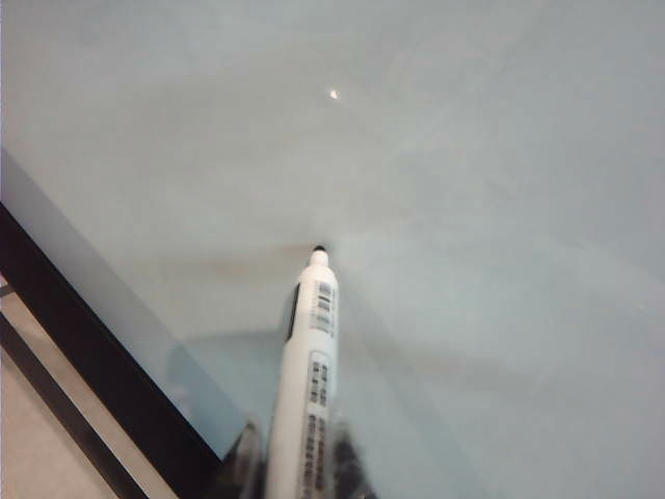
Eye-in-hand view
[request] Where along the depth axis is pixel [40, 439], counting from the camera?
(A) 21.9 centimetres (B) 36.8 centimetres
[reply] B
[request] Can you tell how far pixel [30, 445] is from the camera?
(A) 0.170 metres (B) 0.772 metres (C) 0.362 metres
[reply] C
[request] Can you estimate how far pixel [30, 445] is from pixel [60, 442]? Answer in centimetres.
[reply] 2.1 centimetres
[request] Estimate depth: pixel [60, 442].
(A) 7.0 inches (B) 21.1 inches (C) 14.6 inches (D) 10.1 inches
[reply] C
